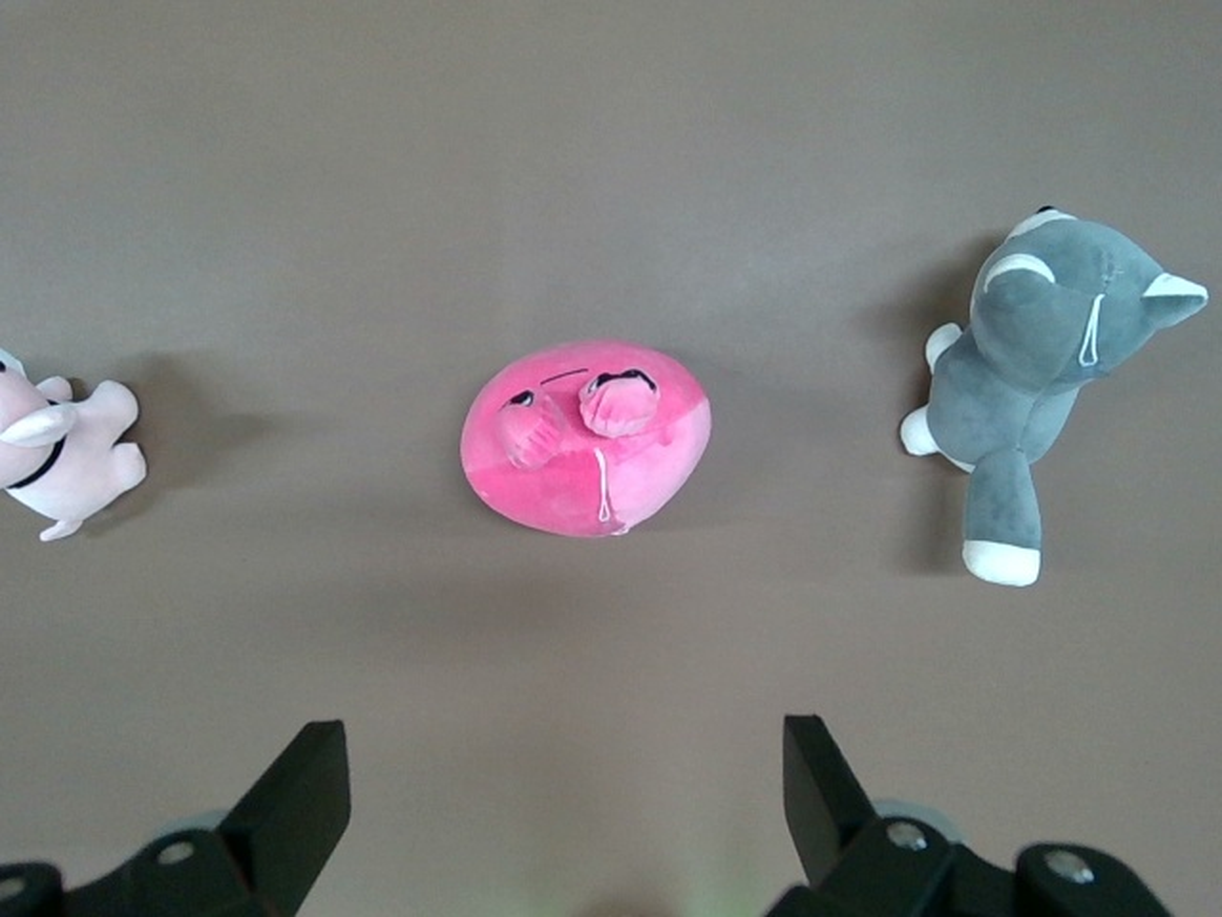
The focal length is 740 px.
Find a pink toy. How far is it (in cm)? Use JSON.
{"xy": [587, 430], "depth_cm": 48.6}
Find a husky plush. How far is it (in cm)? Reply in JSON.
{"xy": [1066, 297], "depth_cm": 47.1}
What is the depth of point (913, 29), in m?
0.593
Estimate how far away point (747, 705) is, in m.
0.672
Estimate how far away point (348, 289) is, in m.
0.634
